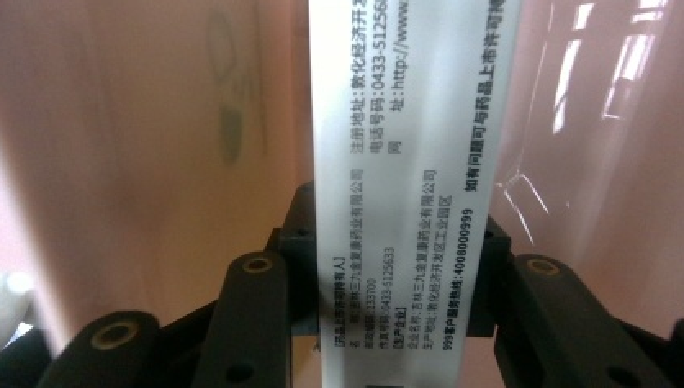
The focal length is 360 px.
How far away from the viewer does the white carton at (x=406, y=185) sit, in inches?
2.6 in
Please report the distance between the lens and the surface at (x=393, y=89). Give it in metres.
0.058 m
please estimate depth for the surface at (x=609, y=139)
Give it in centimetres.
15.1 cm
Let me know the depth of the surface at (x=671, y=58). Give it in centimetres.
13.5 cm
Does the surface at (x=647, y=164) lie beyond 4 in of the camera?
yes
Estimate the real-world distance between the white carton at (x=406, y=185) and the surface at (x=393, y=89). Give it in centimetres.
1.7 cm
